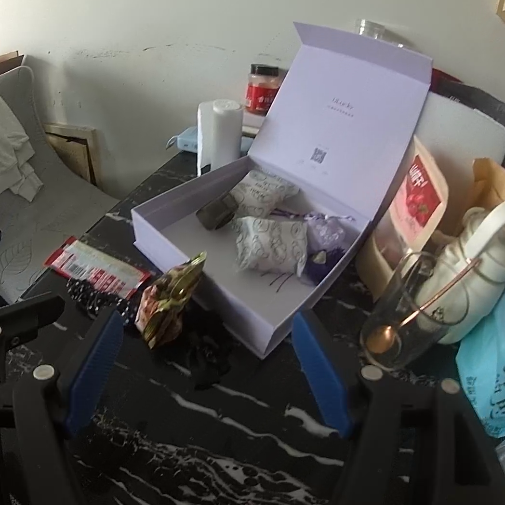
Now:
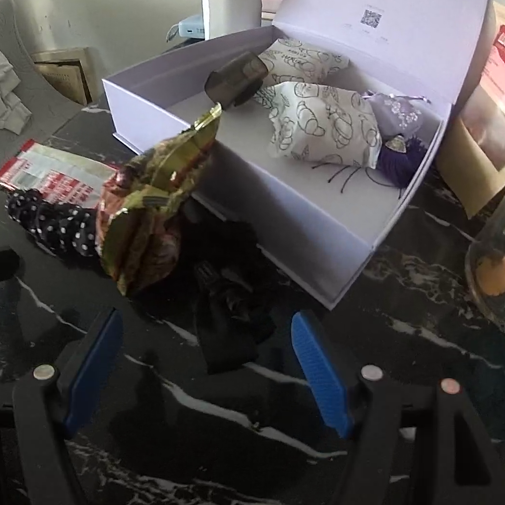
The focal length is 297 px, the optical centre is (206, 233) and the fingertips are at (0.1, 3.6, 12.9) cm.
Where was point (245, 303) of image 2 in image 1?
[214, 354]
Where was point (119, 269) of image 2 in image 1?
[153, 335]
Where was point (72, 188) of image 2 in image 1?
[111, 281]
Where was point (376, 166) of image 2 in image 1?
[301, 274]
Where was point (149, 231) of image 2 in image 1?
[170, 318]
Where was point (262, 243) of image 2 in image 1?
[226, 322]
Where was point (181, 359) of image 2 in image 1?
[181, 381]
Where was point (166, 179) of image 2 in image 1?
[177, 292]
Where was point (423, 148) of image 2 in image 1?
[343, 256]
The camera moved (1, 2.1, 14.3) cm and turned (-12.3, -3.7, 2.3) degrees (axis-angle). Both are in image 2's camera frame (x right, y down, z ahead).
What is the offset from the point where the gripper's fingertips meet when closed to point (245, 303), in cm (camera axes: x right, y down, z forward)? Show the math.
Match in image 1: (214, 354)
Lens distortion: too large to triangulate
Depth: about 14.3 cm
Right of the camera = (x - centre x) * depth / focal length = (245 - 206) * 14.3 / 297 = 1.9 cm
Down from the camera = (y - centre y) * depth / focal length = (303 - 233) * 14.3 / 297 = 3.4 cm
Offset = (right, down, depth) - fingertips = (1.9, 3.4, 14.3) - (0.1, 3.6, 12.9) = (1.8, -0.2, 1.4) cm
Would the fingertips close on that exact spot? maybe
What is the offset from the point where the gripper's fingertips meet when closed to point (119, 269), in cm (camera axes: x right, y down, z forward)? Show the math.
Match in image 1: (153, 335)
Lens distortion: small
With the camera's turn undone = (153, 335) rotated by (12.3, 3.7, -2.3) degrees = (177, 269)
Parallax in x = 177 - 119 = 58 px
Pixels from centre = 177 - 206 = -29 px
Depth = (focal length * move right - pixels from centre * move ahead) / parallax = (297 * 1 - (-29) * 14.3) / 58 = (297 - (-414.7)) / 58 = 711.7 / 58 = 12.3 cm
Right of the camera = (x - centre x) * depth / focal length = (119 - 206) * 12.3 / 297 = -3.6 cm
Down from the camera = (y - centre y) * depth / focal length = (269 - 233) * 12.3 / 297 = 1.5 cm
Offset = (right, down, depth) - fingertips = (-3.6, 1.5, 12.3) - (0.1, 3.6, 12.9) = (-3.7, -2.1, -0.6) cm
Would the fingertips close on that exact spot? no
